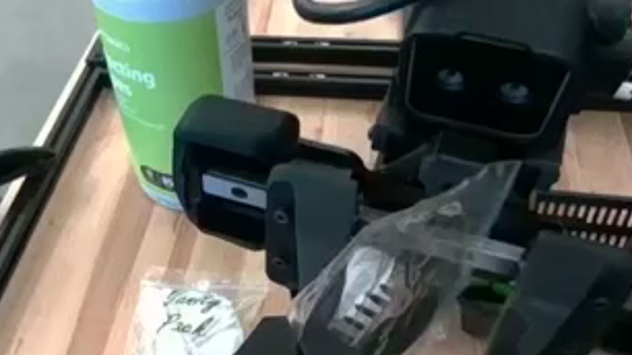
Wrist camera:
Q: Let me know the depth of the surface at (x=98, y=269). Round it. Tell me briefly.
A: About 52 centimetres from the camera.
Q: Depth reading at the surface at (x=155, y=226)? Round it. Tell me briefly.
A: Roughly 56 centimetres from the viewpoint.
Q: Tell me the distance from the camera to the surface at (x=3, y=104). Round it. Tell me briefly.
A: About 215 centimetres from the camera.
Q: How far off is the surface at (x=474, y=23) from whoever took this picture? Round it. Tell me briefly.
A: About 21 centimetres from the camera.
